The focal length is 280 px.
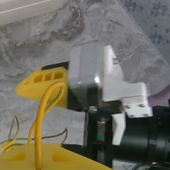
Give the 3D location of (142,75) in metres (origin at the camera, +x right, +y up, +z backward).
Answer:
(0.133, 0.024, -0.698)

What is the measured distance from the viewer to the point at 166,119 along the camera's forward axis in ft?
0.871

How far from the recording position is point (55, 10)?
2.085 feet

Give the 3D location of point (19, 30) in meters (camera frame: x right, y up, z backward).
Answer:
(-0.137, 0.115, -0.567)

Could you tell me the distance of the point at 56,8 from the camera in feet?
2.025

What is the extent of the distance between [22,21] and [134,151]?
410 millimetres

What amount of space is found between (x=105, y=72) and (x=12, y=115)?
0.335 metres

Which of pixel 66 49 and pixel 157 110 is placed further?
pixel 66 49

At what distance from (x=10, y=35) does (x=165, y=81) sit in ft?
1.308

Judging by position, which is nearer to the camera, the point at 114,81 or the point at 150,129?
the point at 114,81

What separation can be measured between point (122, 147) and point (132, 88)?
82 mm

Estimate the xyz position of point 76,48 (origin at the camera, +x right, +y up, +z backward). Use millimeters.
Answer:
(-7, 29, -222)

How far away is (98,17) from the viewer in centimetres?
69.7

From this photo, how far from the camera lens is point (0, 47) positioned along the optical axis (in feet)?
1.744

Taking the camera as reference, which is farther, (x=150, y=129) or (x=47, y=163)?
(x=150, y=129)

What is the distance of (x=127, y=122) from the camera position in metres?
0.259

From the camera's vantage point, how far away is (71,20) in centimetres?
64.7

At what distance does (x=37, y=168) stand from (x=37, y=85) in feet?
0.724

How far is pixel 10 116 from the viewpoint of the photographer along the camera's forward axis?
496 millimetres

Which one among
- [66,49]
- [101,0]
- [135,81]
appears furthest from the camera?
[101,0]

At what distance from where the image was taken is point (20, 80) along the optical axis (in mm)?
530

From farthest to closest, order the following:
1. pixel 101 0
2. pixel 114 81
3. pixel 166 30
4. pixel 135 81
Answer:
pixel 166 30 > pixel 101 0 > pixel 135 81 > pixel 114 81
